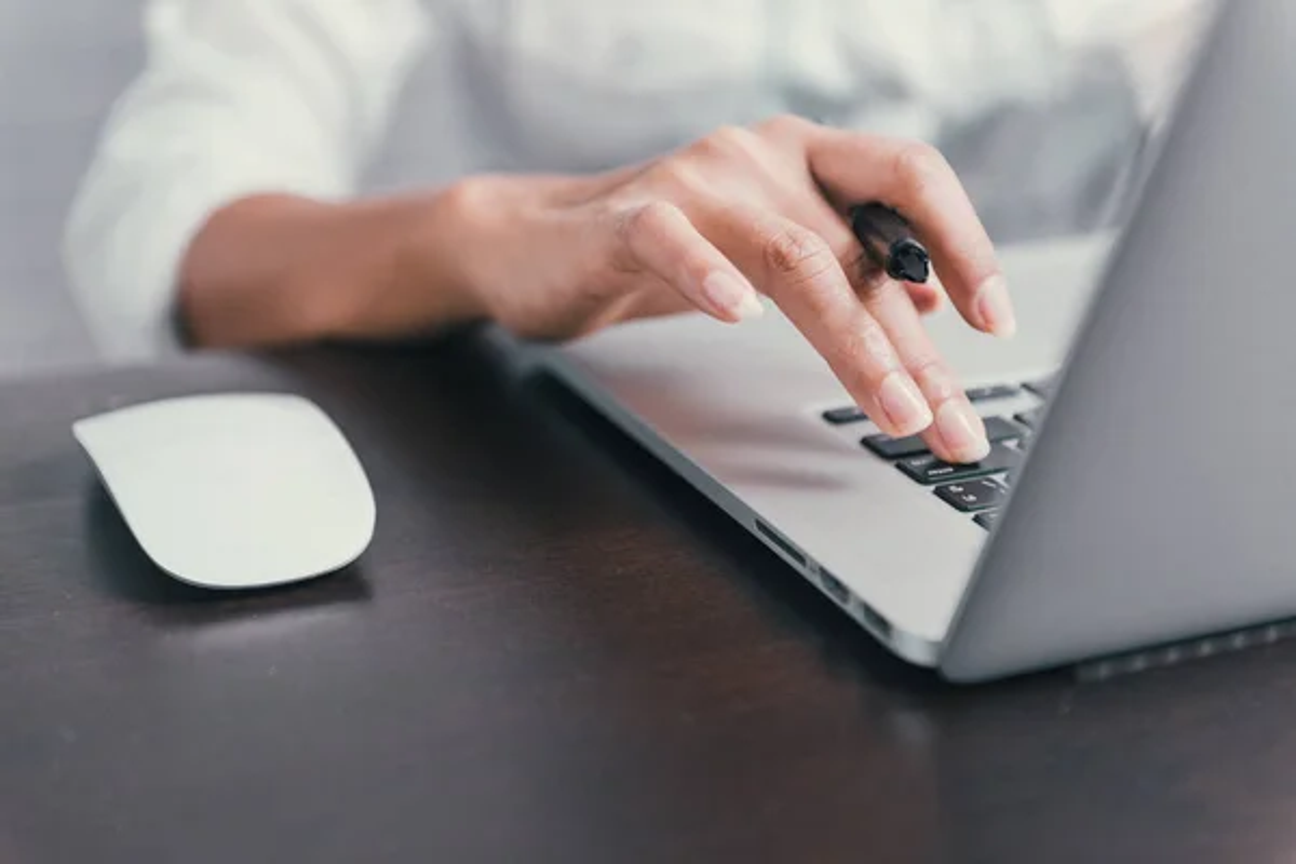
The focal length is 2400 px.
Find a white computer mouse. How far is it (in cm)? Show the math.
Position in the image: (234, 487)
Edges: (76, 437), (372, 521)
Apparent size = √((372 - 76)² + (521 - 437)²) = 308 px
Physical size ≈ 8.0 cm
Depth = focal length × physical size / apparent size = 2400 × 8.0 / 308 = 62.3 cm
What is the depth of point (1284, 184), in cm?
49.0
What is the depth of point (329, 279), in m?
0.84
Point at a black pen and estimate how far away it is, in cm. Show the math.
Position in the image: (891, 243)
Edges: (858, 206), (925, 279)
Apparent size = √((925 - 858)² + (279 - 206)²) = 99 px
Physical size ≈ 2.9 cm
Depth = focal length × physical size / apparent size = 2400 × 2.9 / 99 = 70.3 cm
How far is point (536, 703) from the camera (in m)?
0.55
